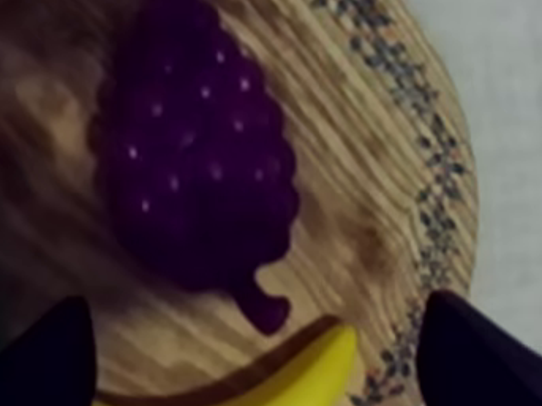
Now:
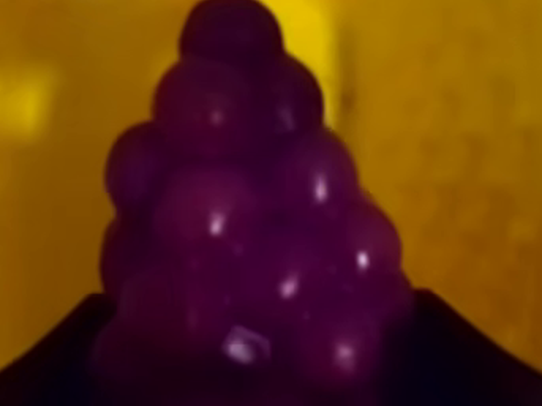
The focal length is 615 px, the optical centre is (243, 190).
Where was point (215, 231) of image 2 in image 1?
out of view
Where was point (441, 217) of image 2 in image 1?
out of view
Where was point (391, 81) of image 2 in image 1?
out of view
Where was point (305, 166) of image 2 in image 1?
moved
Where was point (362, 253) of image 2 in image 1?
out of view
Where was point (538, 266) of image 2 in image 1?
out of view
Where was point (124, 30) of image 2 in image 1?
out of view
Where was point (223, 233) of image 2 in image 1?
out of view
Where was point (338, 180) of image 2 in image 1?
out of view
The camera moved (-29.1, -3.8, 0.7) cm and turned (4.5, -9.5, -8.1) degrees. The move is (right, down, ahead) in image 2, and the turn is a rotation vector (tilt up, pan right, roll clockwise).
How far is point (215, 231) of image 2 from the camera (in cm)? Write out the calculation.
In image 1: out of view, so can't triangulate
Estimated depth ≈ 10.4 cm
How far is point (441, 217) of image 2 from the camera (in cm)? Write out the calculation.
In image 1: out of view, so can't triangulate
Estimated depth ≈ 19.0 cm
